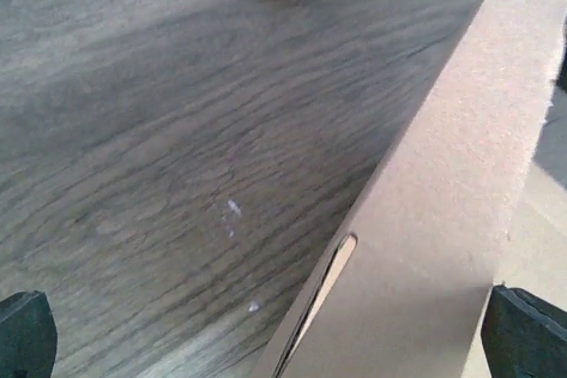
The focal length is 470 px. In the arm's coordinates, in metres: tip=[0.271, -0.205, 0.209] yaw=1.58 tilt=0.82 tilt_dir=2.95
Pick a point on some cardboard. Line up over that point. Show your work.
Cardboard: pixel (377, 361)
Going straight down, the gripper lands at: (197, 323)
Offset right in the picture ≈ 0.020 m
Offset up in the picture ≈ -0.008 m
Picture right, in the arm's axes = (cos(yaw), sin(yaw)) = (cos(1.58), sin(1.58)) = (-0.009, 1.000)
Picture up, in the arm's axes = (-sin(yaw), cos(yaw)) = (-1.000, -0.009)
Move = offset right × picture right + offset up × picture up = 0.020 × (-0.009, 1.000) + (-0.008) × (-1.000, -0.009) = (0.008, 0.020) m
Target = tip + move = (0.271, -0.205) + (0.008, 0.020) = (0.279, -0.185) m
Length of the move = √(0.008² + 0.020²) = 0.022 m
Lined up to begin with (within 0.02 m)? 0.022 ≥ 0.02, so no
